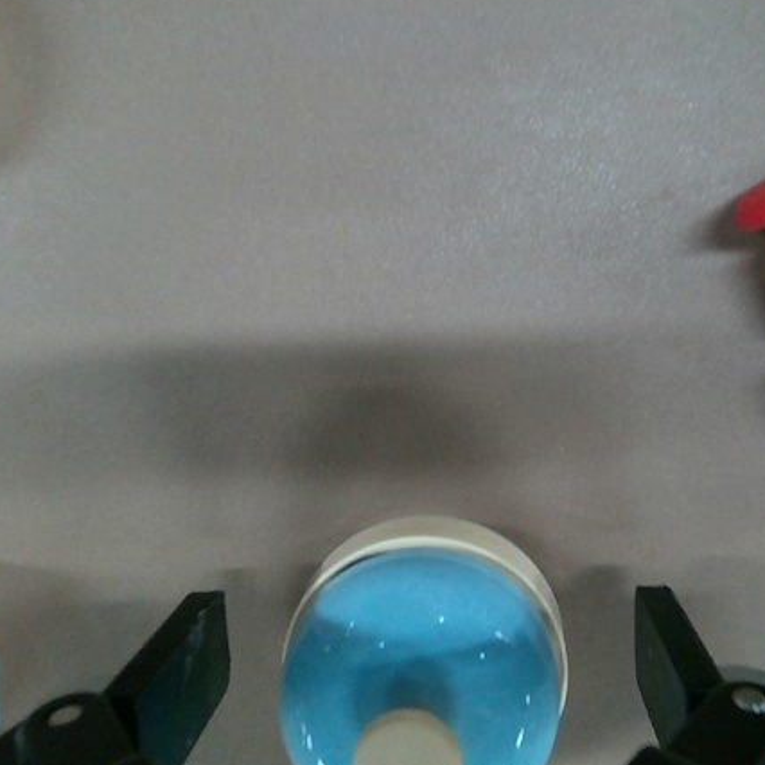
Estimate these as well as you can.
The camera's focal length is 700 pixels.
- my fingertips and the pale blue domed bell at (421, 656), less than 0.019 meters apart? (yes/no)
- no
